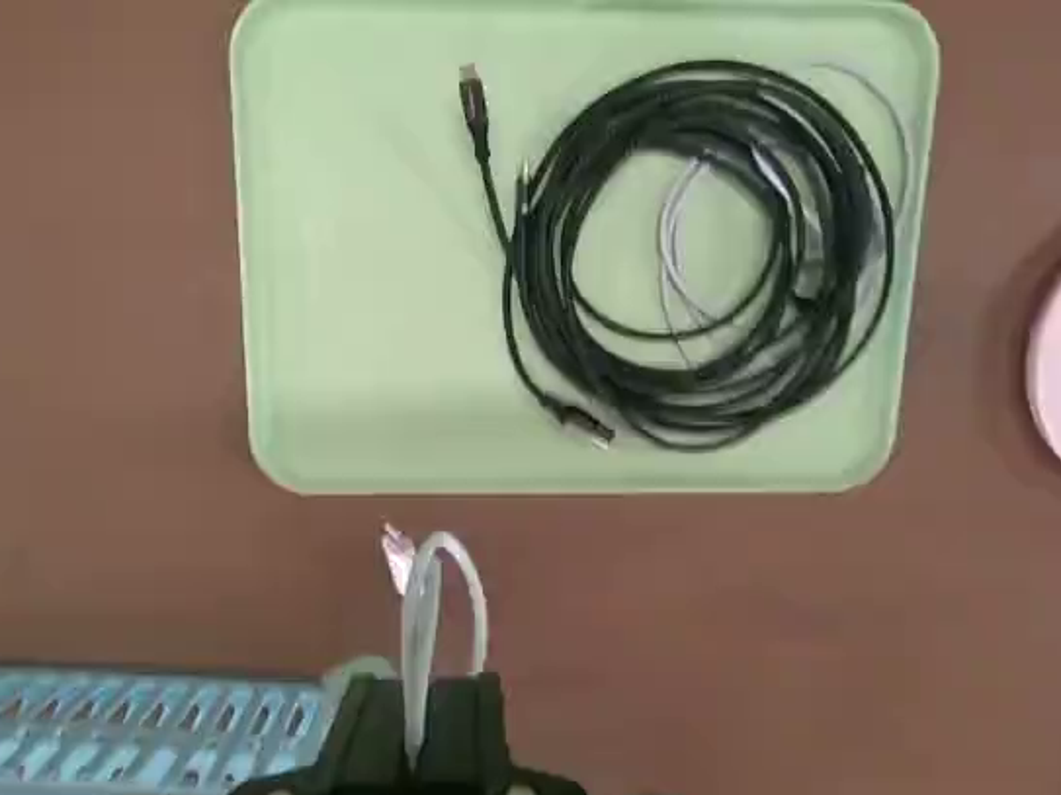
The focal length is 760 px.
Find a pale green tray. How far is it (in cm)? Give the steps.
Location: (381, 385)
Edge pixels: (241, 246), (917, 246)
Apparent size = 917 - 241 = 676 px
True size ~ 38.2 cm
Depth = focal length * true size / apparent size = 760 * 38.2 / 676 = 42.9 cm
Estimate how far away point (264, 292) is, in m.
0.422
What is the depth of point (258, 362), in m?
0.428
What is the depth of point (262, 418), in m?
0.434
